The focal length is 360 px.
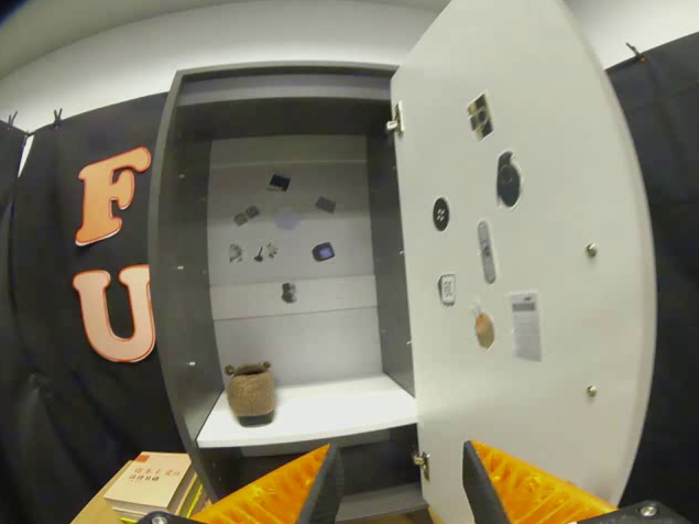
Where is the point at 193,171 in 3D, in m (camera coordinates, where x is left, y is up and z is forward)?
(0.273, 0.183, 0.568)

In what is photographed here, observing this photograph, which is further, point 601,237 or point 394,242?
point 394,242

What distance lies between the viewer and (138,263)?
819 millimetres

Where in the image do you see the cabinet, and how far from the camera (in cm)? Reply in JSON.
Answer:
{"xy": [184, 305], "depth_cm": 49.9}

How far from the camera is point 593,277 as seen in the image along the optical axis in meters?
0.18

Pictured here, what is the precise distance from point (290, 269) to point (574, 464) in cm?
61.8

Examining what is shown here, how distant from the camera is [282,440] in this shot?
42.7 cm

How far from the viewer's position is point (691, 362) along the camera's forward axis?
0.58 m

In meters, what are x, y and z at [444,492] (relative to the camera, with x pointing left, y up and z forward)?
(-0.115, -0.346, 0.370)

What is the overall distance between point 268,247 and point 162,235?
11.72 inches

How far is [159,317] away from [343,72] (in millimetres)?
465

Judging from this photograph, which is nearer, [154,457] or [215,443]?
[215,443]

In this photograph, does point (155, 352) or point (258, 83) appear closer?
point (258, 83)

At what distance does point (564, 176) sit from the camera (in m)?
0.20

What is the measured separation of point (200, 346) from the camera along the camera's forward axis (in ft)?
1.81

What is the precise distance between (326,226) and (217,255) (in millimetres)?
231

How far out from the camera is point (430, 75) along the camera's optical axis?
1.247 ft

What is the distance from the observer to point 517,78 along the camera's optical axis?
23.6cm
